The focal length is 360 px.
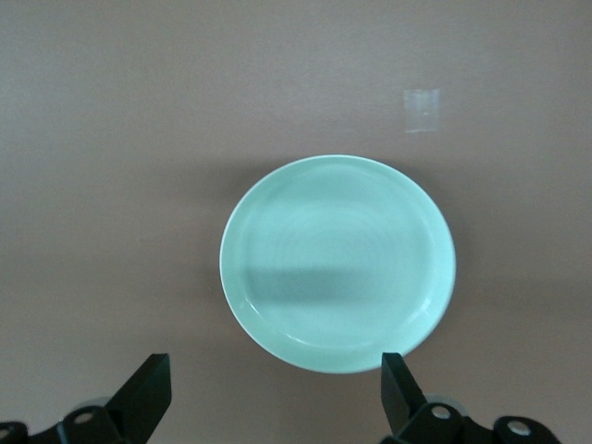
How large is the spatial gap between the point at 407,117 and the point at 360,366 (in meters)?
0.205

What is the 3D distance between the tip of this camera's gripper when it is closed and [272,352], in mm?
150

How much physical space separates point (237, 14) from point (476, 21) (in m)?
0.168

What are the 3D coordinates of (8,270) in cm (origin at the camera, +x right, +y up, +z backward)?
(-27.0, -4.1, -33.0)

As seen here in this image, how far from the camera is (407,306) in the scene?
296 mm

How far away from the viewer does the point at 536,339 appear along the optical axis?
0.304m

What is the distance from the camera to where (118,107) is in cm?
28.2

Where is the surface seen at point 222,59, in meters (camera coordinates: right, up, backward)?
(-0.057, 0.124, -0.265)

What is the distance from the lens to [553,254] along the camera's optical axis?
28.3 cm

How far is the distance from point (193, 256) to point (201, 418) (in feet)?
0.568

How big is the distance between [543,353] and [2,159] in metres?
0.492

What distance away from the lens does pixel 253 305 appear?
31.0cm

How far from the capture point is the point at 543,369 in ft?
1.019

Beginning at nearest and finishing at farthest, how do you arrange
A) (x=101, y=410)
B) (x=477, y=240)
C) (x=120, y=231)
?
(x=101, y=410) < (x=477, y=240) < (x=120, y=231)

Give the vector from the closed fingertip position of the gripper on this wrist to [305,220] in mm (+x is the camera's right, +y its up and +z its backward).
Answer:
(16, 67, -126)

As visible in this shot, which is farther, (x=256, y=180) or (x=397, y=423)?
(x=256, y=180)

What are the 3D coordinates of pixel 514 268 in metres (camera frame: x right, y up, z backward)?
(0.176, -0.035, -0.289)

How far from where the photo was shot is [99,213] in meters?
0.307

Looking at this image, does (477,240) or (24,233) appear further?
(24,233)

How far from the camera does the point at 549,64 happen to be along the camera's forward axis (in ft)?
0.813

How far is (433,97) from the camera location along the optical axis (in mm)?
260

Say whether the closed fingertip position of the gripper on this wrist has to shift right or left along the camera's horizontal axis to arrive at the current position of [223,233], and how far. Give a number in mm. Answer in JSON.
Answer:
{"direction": "left", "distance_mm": 53}

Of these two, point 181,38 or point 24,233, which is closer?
point 181,38

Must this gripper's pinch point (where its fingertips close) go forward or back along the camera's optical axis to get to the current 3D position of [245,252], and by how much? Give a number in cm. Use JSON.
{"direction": "forward", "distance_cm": 13.5}

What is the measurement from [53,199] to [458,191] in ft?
1.108

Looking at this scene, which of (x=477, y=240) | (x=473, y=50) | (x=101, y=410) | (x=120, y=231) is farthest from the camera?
(x=120, y=231)

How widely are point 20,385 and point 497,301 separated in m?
0.468
